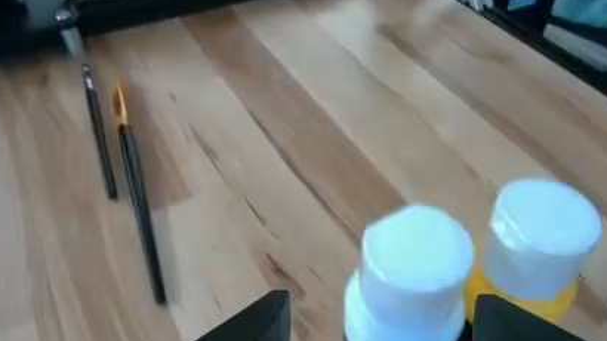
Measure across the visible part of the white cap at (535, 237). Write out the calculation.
True size ≈ 2.4 cm
Endpoints: (492, 216), (582, 261)
Size in pixels = √((582 - 492)² + (261 - 216)²) = 101 px
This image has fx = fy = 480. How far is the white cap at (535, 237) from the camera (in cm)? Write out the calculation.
Distance from the camera = focal length × true size / size in pixels = 480 × 2.4 / 101 = 11.4 cm
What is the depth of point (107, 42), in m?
0.36
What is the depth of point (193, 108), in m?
0.31
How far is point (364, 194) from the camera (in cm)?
26.4
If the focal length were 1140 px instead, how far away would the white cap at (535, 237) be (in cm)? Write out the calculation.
Distance from the camera = focal length × true size / size in pixels = 1140 × 2.4 / 101 = 27.1 cm
